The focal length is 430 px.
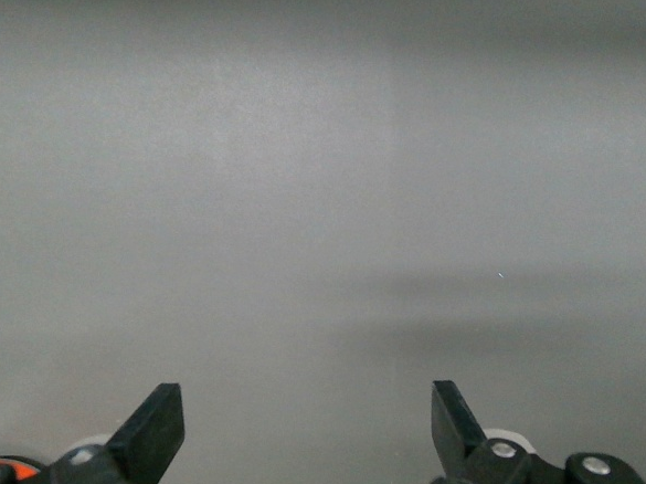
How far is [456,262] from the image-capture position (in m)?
0.54

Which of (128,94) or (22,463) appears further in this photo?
(22,463)

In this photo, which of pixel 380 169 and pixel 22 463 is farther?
pixel 22 463

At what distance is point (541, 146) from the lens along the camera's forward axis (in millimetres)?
517

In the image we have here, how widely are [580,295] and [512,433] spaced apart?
0.21m

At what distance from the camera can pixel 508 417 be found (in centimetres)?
56.7

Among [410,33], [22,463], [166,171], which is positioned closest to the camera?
[410,33]

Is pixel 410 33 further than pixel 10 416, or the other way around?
pixel 10 416

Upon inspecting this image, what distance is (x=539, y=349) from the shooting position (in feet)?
1.81

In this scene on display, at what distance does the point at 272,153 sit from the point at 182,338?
272mm

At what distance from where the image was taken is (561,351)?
0.55m

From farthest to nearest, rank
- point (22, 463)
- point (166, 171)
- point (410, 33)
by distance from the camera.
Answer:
1. point (22, 463)
2. point (166, 171)
3. point (410, 33)

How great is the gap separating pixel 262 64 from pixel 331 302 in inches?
12.07

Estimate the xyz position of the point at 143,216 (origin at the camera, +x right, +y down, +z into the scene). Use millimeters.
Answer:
(-230, -33, 553)

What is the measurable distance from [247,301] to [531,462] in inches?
19.10

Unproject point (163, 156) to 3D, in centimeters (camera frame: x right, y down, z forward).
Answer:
(-19.9, -10.7, 54.1)

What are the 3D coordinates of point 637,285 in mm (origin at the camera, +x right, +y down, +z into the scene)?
(406, 56, 535)

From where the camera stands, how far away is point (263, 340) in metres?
0.57

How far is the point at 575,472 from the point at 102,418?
0.65 metres

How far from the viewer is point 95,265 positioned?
56.5 centimetres

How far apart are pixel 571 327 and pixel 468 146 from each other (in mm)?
274

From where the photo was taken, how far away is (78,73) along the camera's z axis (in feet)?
1.74

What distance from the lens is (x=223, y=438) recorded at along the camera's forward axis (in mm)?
591
